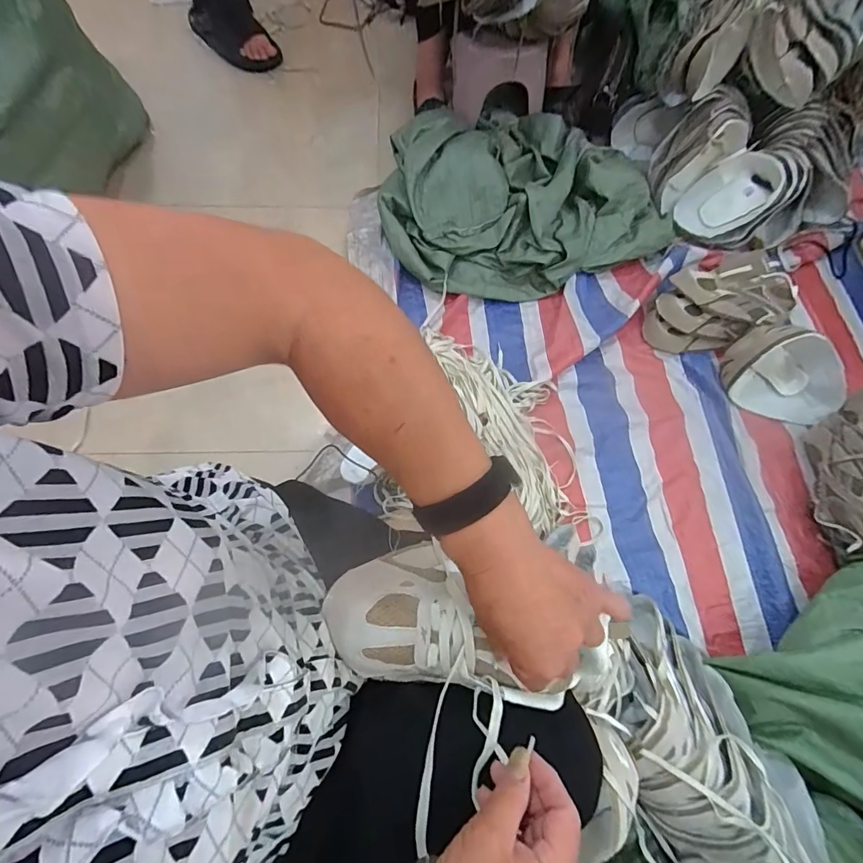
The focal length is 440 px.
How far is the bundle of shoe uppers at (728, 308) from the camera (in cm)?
91.9
